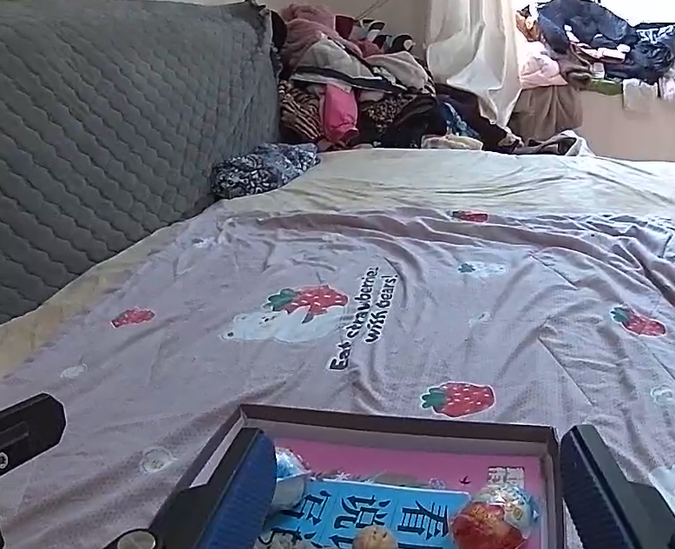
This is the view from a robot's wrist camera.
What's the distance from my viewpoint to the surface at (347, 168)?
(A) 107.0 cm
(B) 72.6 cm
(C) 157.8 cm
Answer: (C) 157.8 cm
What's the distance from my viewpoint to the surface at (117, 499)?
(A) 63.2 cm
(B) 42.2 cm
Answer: (B) 42.2 cm
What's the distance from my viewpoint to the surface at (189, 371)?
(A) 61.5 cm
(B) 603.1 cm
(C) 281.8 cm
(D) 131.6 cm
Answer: (A) 61.5 cm
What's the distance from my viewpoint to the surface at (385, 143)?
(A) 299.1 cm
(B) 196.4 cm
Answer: (B) 196.4 cm
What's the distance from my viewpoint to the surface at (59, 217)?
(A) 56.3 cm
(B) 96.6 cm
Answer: (B) 96.6 cm
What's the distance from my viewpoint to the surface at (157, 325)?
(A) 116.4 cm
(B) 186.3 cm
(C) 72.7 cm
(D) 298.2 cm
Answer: (C) 72.7 cm
